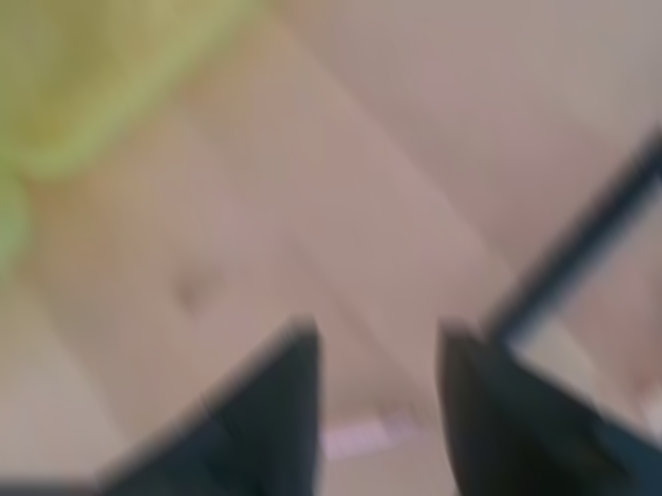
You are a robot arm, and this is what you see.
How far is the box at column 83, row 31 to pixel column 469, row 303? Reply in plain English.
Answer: The actual distance between the box at column 83, row 31 and pixel column 469, row 303 is close to 18.1 cm.
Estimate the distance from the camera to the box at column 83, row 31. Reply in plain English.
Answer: The photo places the box at column 83, row 31 at a depth of 25.2 cm.
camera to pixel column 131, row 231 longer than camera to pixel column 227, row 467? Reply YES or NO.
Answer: YES.
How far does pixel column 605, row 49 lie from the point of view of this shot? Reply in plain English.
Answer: Pixel column 605, row 49 appears at a camera distance of 20.0 cm.
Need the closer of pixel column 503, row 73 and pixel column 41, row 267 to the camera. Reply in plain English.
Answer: Of pixel column 41, row 267 and pixel column 503, row 73, the one nearer the lens is pixel column 503, row 73.
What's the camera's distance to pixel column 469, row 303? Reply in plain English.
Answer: Measured from the camera, pixel column 469, row 303 is 20.4 cm away.
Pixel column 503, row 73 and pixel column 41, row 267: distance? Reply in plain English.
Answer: The distance from pixel column 503, row 73 to pixel column 41, row 267 is 18.3 cm.
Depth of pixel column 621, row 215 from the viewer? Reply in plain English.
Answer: The photo places pixel column 621, row 215 at a depth of 19.3 cm.
